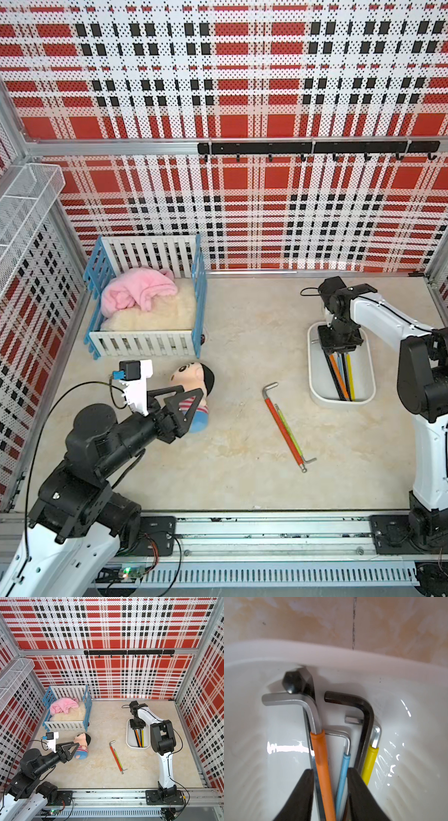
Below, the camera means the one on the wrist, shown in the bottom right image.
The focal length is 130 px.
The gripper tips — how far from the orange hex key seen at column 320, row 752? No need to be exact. The orange hex key seen at column 320, row 752 lies roughly 2 centimetres from the fingertips.
